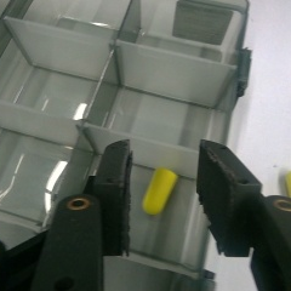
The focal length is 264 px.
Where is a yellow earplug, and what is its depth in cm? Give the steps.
Pixel: (159, 191)
Edges: (149, 213), (168, 170)
Size in pixels = √((168 - 149)² + (213 - 170)²) = 47 px
Actual size ≈ 2.5 cm
Distance = focal length × actual size / size in pixels = 264 × 2.5 / 47 = 14.0 cm
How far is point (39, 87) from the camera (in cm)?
17.4
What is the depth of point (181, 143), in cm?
16.1
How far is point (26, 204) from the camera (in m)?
0.149
